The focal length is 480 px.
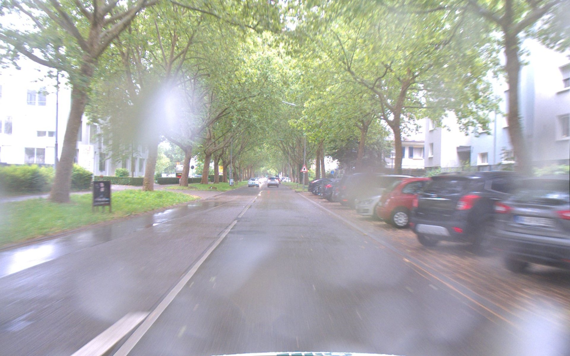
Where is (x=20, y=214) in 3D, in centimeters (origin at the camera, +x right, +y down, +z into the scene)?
(-936, 129, 1665)

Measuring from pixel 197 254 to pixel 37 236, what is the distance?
496 cm

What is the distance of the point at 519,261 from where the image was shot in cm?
654

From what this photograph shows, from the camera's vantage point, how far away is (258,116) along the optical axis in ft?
158

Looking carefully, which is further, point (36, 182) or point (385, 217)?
point (36, 182)

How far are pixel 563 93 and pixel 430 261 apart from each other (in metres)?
24.0

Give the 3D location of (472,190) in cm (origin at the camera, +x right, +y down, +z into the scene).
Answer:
(368, 30, 964)

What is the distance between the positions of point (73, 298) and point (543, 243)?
6559 millimetres

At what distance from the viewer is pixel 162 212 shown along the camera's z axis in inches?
890

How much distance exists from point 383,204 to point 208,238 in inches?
232

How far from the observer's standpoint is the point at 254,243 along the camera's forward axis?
38.1 feet

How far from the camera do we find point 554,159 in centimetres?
2857

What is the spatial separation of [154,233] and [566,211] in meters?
10.7

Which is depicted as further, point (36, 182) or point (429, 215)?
point (36, 182)

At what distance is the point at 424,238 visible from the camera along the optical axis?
421 inches

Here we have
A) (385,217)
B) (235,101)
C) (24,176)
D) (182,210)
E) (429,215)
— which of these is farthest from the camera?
(235,101)

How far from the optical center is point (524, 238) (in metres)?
7.04

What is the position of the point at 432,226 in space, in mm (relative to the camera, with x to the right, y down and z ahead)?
(2991, 1021, 10021)

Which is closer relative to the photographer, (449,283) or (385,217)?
(449,283)

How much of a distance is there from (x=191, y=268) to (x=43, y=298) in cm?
254

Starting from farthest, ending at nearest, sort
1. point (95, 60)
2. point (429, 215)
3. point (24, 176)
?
1. point (24, 176)
2. point (95, 60)
3. point (429, 215)

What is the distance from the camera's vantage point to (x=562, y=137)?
93.1 feet

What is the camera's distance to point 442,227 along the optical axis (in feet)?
32.2
